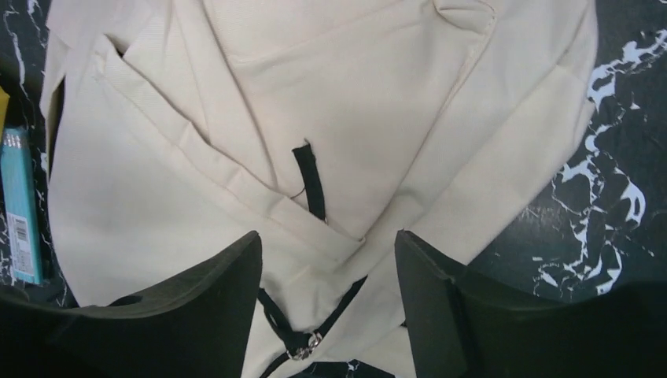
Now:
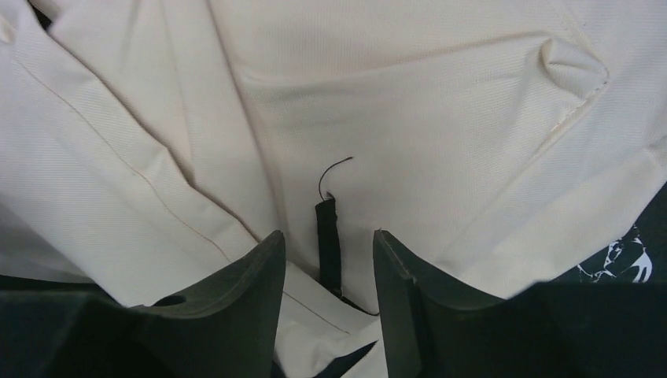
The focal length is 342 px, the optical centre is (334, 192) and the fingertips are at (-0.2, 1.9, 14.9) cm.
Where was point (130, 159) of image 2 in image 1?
[169, 134]
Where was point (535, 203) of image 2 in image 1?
[473, 131]
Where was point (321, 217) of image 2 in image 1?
[300, 162]
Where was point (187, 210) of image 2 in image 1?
[207, 164]
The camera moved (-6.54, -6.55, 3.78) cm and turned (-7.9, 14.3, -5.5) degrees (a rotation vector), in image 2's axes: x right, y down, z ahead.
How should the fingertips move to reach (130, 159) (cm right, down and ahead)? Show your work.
In image 1: (169, 134)
Lens distortion: small
Without the rotation = (169, 134) rotated by (7.9, -14.3, 5.5) degrees = (47, 45)
Parallax in y = 45 - 159 = -114 px
Pixels from centre = 45 - 192 = -147 px
Depth = (focal length * move down - pixels from centre * move ahead) / parallax = (342 * (-6.55) - (-147) * 3.78) / (-114) = (-2240.1 - (-555.66)) / (-114) = -1684.44 / (-114) = 14.8 cm
Right of the camera = (x - centre x) * depth / focal length = (130 - 334) * 14.8 / 342 = -8.8 cm
Down from the camera = (y - centre y) * depth / focal length = (159 - 192) * 14.8 / 342 = -1.4 cm
From the fingertips = (right, down, depth) - fingertips = (-8.8, -1.4, 14.8) - (-0.2, 1.9, 14.9) = (-8.6, -3.3, -0.1) cm
Would the fingertips close on that exact spot? no
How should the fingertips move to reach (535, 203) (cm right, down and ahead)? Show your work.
In image 1: (473, 131)
Lens distortion: small
Without the rotation = (473, 131) rotated by (7.9, -14.3, 5.5) degrees = (391, 96)
Parallax in x = 391 - 535 = -144 px
Pixels from centre = 391 - 334 = 57 px
Depth = (focal length * move right - pixels from centre * move ahead) / parallax = (342 * (-6.54) - 57 * 3.78) / (-144) = (-2236.68 - 215.46) / (-144) = -2452.14 / (-144) = 17.0 cm
Right of the camera ≈ 10.1 cm
Down from the camera ≈ 0.6 cm
From the fingertips = (right, down, depth) - fingertips = (10.1, 0.6, 17.0) - (-0.2, 1.9, 14.9) = (10.3, -1.3, 2.1) cm
Would the fingertips close on that exact spot? no
